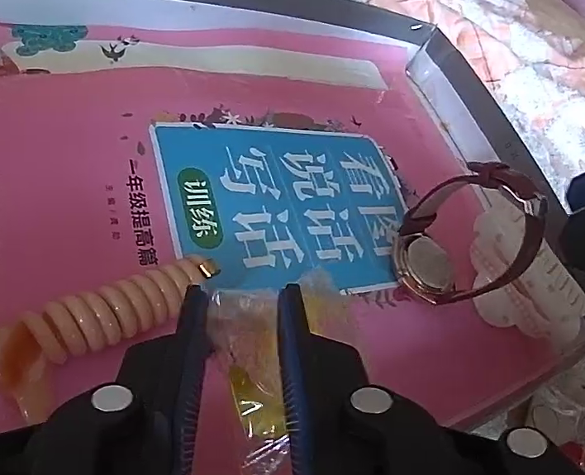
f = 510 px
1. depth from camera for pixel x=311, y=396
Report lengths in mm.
~84 mm
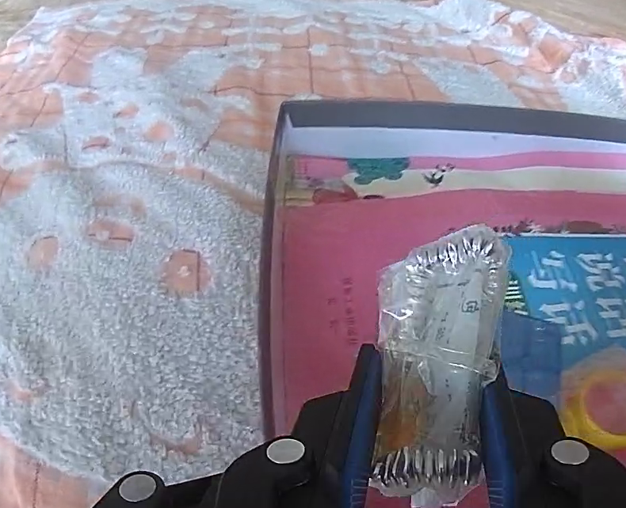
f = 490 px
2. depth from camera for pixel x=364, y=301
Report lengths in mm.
~219 mm
